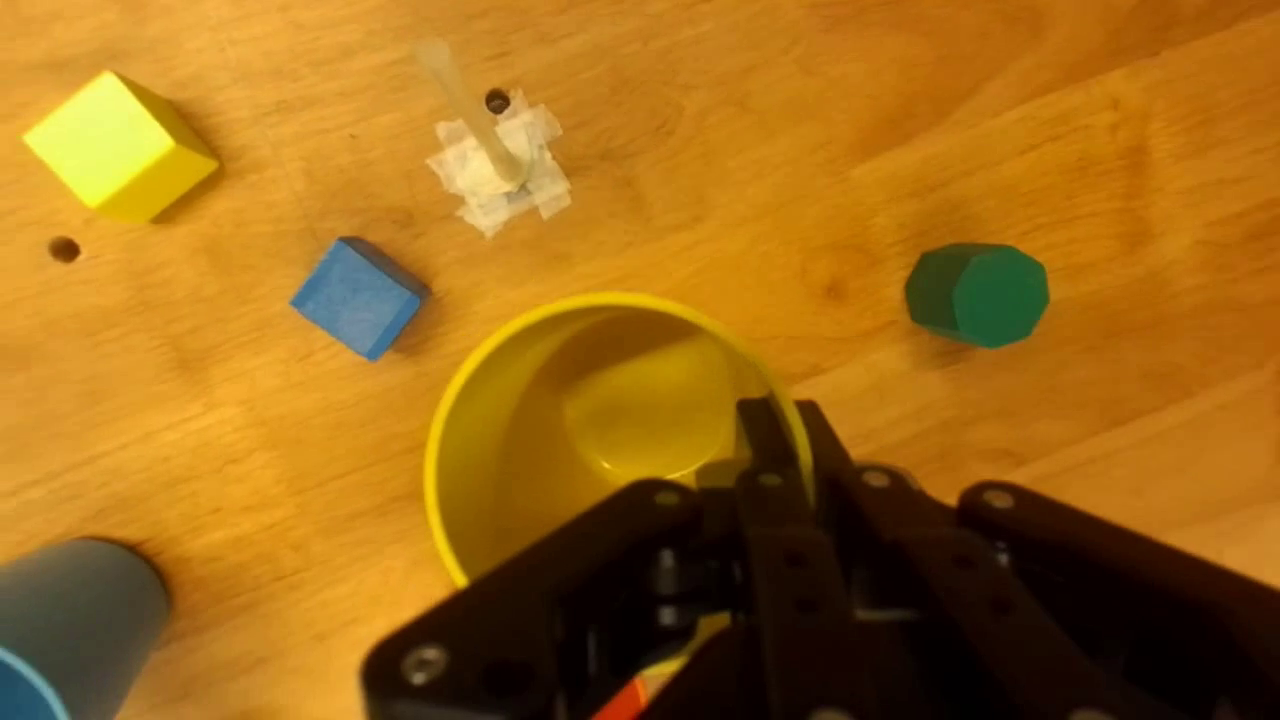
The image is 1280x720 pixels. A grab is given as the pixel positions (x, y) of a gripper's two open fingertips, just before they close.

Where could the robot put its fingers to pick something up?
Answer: [[939, 360], [974, 216]]

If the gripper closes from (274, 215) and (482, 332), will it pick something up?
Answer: Yes

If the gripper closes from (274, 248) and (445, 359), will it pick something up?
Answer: Yes

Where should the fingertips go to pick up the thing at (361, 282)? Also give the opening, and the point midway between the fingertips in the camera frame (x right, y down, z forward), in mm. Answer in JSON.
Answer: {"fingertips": [[302, 245], [435, 341]], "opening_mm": 56, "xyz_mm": [-99, -25, 268]}

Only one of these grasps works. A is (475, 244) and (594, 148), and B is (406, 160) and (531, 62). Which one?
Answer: B

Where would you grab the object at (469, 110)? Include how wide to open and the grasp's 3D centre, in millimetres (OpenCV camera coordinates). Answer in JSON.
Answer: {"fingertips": [[431, 132], [500, 86]], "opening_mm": 29, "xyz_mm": [-61, -88, 255]}

